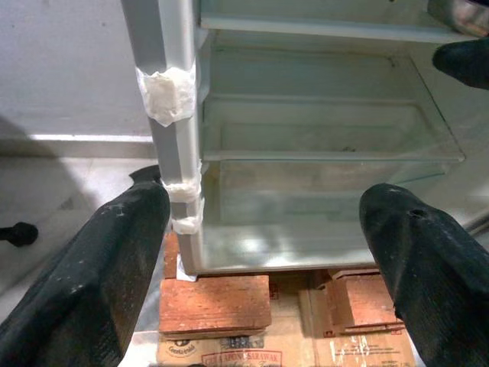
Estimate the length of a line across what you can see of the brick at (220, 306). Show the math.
Real size ≈ 20.3 cm
Opposite edges: (159, 308), (271, 306)
Size in the image = sqrt((271 - 159)^2 + (308 - 306)^2) = 112 px
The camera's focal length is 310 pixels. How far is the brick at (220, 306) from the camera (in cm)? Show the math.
Distance = focal length * real size / size in the image = 310 * 20.3 / 112 = 56.2 cm
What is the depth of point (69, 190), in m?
0.841
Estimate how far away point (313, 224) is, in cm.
59.9
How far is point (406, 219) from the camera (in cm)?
7.6
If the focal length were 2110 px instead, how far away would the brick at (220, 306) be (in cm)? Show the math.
Distance = focal length * real size / size in the image = 2110 * 20.3 / 112 = 382.4 cm
